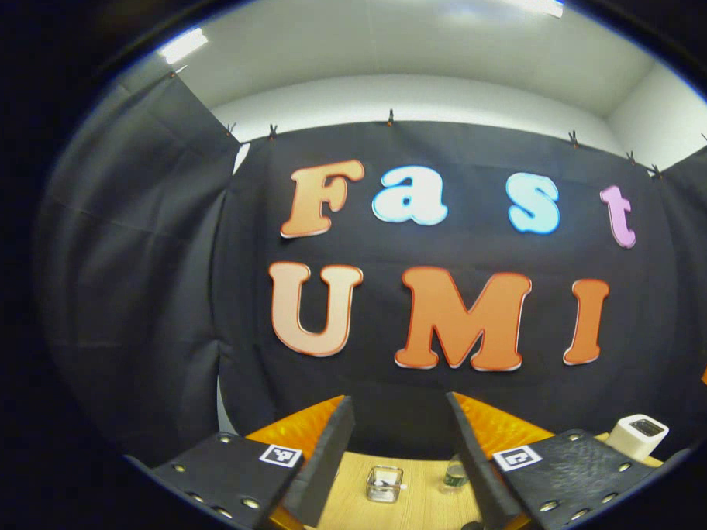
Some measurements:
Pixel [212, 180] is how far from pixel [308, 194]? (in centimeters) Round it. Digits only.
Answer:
42
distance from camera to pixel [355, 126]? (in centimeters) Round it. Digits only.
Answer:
76
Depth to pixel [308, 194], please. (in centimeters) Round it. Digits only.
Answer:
73
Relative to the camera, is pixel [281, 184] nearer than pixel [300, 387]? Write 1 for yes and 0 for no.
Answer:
0
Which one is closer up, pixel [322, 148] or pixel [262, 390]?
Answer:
pixel [262, 390]
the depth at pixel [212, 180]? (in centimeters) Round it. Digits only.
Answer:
78
